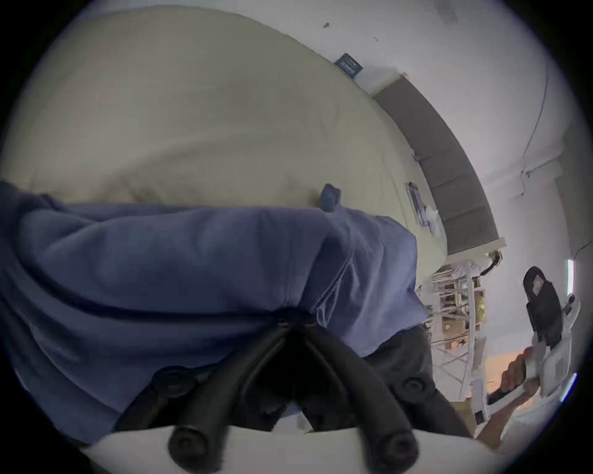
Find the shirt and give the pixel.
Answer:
(192, 273)

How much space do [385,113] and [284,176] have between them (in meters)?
1.009

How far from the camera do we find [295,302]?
0.346 ft

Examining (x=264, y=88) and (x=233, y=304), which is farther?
(x=264, y=88)

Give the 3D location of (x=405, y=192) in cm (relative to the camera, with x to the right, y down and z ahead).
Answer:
(29.8, -12.4, 41.5)

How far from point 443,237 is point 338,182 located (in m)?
0.703

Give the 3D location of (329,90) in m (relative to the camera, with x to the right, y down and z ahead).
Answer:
(0.076, -0.347, 0.313)

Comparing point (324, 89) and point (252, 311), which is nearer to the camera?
point (252, 311)

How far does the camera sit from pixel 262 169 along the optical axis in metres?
0.134

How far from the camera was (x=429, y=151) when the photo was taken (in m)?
0.641

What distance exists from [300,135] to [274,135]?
0.039 m

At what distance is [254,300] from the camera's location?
0.096 meters

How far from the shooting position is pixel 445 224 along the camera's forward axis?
24.16 inches

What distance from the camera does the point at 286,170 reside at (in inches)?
5.86

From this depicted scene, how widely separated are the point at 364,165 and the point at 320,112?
114mm

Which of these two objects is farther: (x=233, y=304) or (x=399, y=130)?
(x=399, y=130)

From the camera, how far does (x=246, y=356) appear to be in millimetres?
61

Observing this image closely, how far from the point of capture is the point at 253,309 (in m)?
0.096
